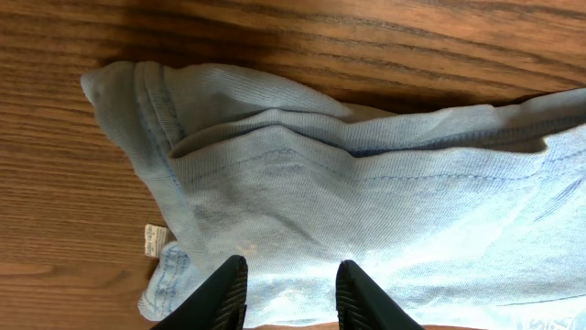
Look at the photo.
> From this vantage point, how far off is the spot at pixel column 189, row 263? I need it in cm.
15.7 cm.
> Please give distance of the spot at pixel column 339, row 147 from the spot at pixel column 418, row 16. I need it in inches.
1.9 in.
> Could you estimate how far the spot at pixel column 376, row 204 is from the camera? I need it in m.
0.126 m.
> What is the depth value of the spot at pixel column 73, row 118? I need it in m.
0.115 m.
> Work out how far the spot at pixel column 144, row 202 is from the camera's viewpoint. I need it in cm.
14.2 cm.
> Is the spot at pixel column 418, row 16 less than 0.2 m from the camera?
Yes.
